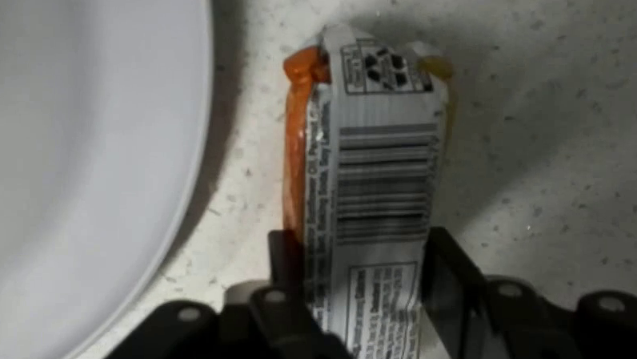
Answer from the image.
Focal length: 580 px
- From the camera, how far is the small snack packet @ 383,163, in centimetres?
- 14.5 cm
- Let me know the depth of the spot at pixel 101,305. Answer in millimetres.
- 180 mm
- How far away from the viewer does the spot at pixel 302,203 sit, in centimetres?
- 14.9 cm
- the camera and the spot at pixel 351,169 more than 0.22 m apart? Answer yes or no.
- no
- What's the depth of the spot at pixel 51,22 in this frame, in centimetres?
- 15.1 cm
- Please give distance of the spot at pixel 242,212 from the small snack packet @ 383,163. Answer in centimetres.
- 6.1 cm
